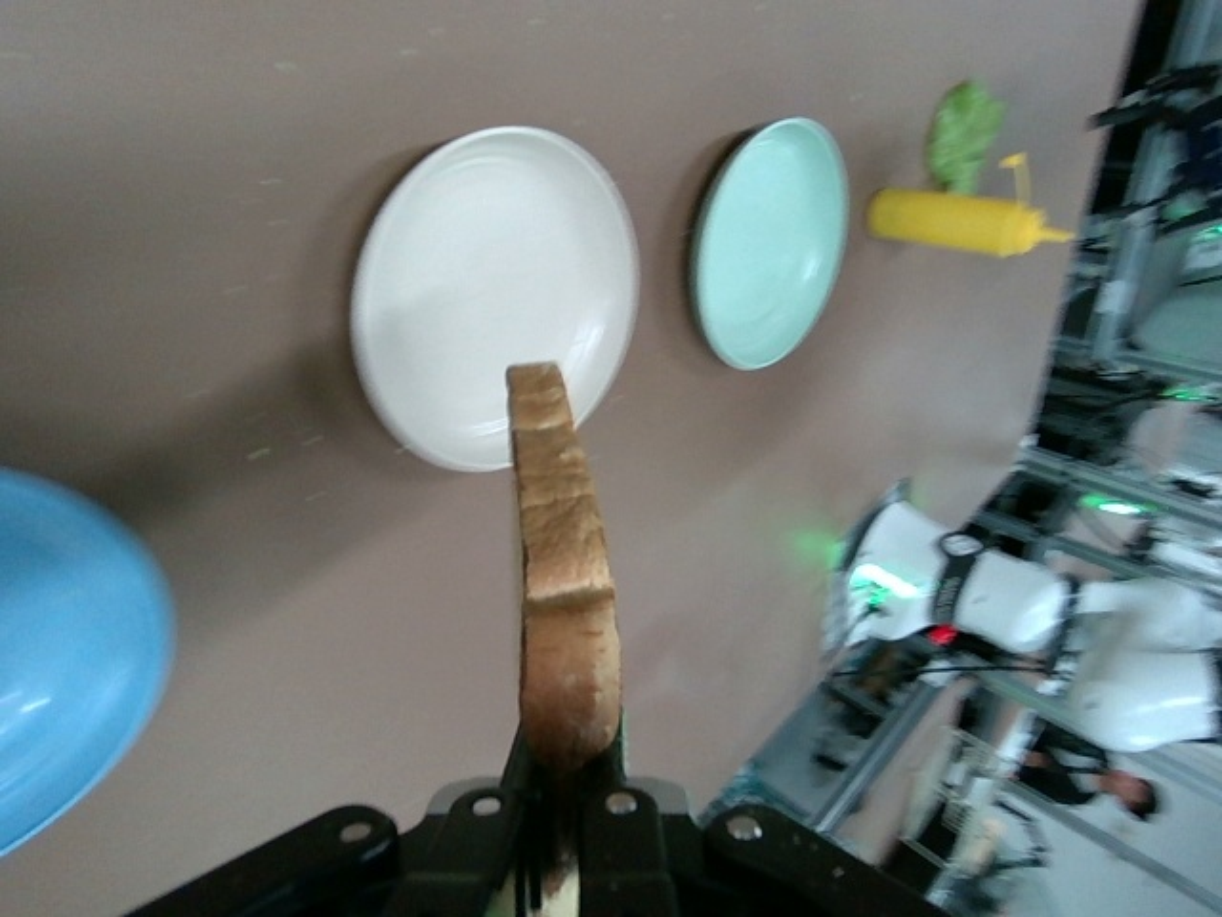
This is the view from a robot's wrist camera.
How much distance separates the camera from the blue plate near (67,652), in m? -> 0.342 metres
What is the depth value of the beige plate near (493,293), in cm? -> 44.7 centimetres
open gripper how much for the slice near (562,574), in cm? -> 1.7 centimetres
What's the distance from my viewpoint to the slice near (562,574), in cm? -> 14.4 centimetres
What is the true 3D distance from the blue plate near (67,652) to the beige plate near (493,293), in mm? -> 284 millimetres
